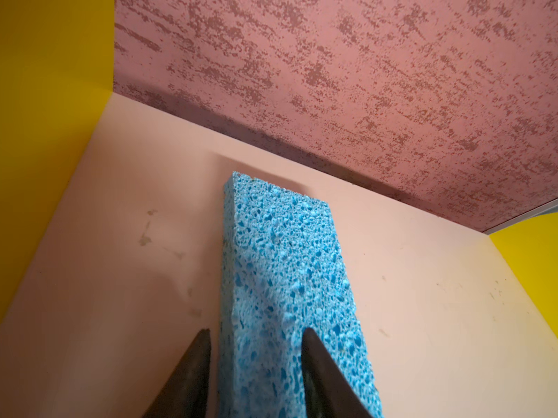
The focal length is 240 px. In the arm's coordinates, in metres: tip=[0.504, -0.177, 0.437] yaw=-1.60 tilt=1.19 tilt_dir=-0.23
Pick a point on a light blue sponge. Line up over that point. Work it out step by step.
Light blue sponge: pixel (285, 285)
Going straight down, the gripper lands at: (254, 343)
Gap right in the image ≈ 0.015 m
Gap up in the image ≈ 0.024 m
Image right, in the arm's axes = (cos(yaw), sin(yaw)) = (cos(-1.60), sin(-1.60)) = (-0.029, -1.000)
Image up, in the arm's axes = (-sin(yaw), cos(yaw)) = (1.000, -0.029)
Move = gap right * image right + gap up * image up = 0.015 * (-0.029, -1.000) + 0.024 * (1.000, -0.029) = (0.024, -0.016) m
Target = tip + move = (0.504, -0.177) + (0.024, -0.016) = (0.528, -0.193) m
Distance to move = sqrt(0.024^2 + (-0.016)^2) = 0.029 m
Lined up before the move (within 0.02 m)? 0.029 >= 0.02, so no
